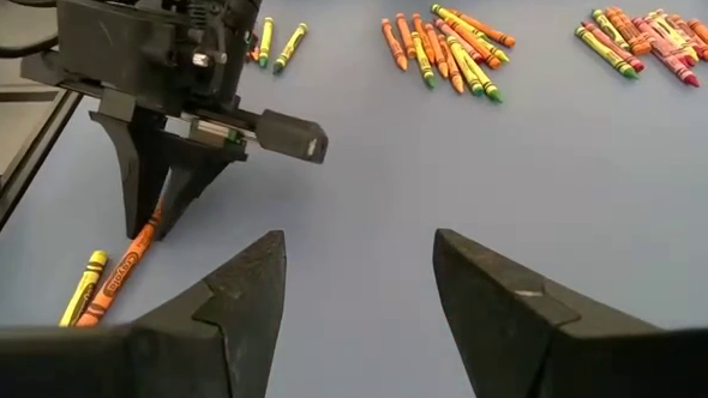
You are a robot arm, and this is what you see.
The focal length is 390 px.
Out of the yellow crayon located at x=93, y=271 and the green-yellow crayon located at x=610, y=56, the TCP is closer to the yellow crayon.
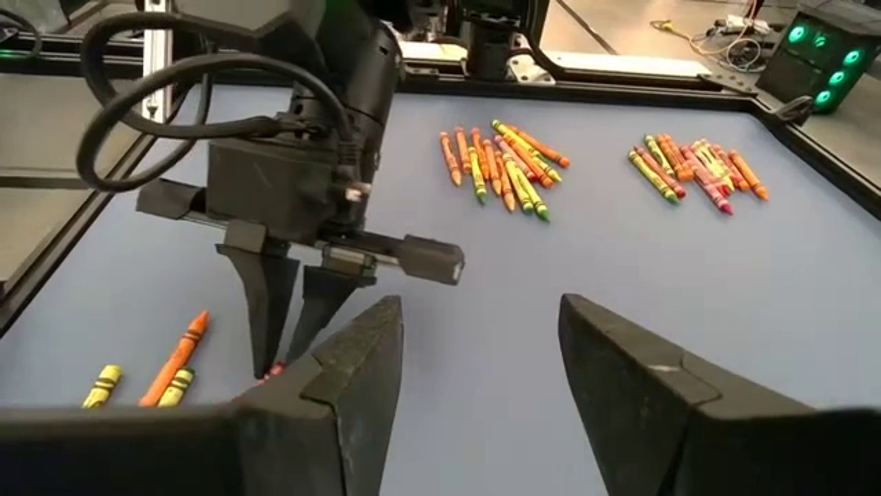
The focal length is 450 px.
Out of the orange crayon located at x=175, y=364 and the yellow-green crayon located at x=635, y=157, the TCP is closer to the orange crayon.
